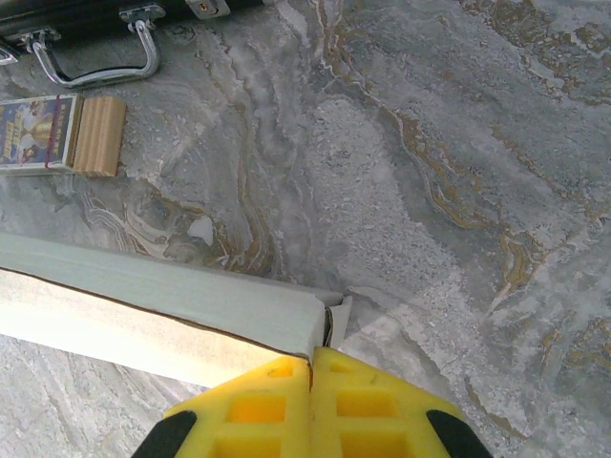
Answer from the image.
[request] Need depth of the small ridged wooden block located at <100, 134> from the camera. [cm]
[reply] About 27.9 cm.
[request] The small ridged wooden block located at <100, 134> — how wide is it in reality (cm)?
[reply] It measures about 3.2 cm.
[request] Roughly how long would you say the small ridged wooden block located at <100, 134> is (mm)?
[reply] close to 62 mm
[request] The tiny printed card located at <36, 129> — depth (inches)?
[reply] Approximately 11.5 in.
